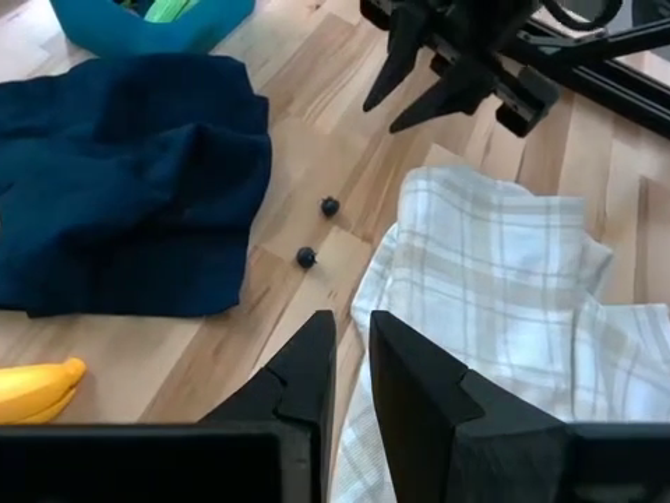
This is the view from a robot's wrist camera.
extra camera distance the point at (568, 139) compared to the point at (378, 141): 3.3 inches.
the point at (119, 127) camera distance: 13.4 inches.
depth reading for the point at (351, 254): 13.9 inches.
